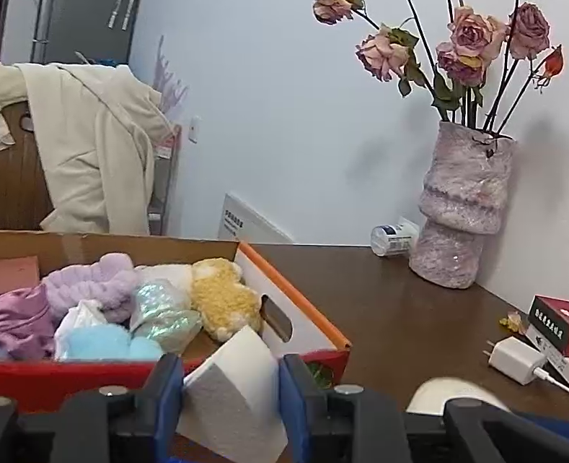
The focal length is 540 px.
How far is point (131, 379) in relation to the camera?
31.0 cm

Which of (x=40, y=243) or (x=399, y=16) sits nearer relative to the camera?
(x=40, y=243)

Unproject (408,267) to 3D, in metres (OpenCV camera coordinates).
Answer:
(0.197, 0.056, 0.838)

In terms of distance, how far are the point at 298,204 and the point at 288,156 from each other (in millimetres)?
140

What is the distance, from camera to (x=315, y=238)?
1.271 metres

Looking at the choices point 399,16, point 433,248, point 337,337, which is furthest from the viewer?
point 399,16

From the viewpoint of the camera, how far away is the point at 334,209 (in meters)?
1.206

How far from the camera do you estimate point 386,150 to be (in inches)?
41.80

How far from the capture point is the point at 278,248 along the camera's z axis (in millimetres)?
799

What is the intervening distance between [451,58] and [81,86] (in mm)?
785

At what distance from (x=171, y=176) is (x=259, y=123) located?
719 mm

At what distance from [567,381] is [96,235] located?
53.9 cm

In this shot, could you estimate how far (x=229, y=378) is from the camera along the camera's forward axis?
13.1 cm

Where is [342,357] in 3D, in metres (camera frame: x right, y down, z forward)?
(0.044, 0.093, 0.390)

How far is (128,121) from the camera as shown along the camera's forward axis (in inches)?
43.79

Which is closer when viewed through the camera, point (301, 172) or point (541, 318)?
point (541, 318)

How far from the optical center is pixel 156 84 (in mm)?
2376

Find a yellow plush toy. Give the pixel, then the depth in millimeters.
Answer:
[228, 303], 480 millimeters

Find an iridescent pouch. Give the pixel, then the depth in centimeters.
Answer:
[164,313], 43.7 centimeters
